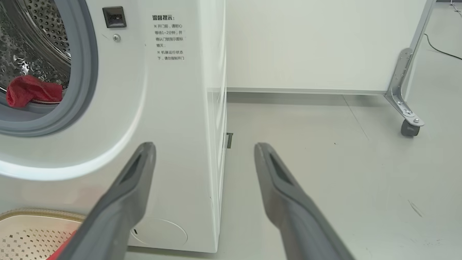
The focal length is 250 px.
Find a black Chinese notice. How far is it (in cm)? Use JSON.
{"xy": [166, 27], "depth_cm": 24.8}
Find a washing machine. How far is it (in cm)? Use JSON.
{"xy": [93, 15], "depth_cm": 26.6}
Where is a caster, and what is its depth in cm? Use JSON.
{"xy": [409, 130], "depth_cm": 74.4}
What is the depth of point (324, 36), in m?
0.766
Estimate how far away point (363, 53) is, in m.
0.780
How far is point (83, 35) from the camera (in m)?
0.276
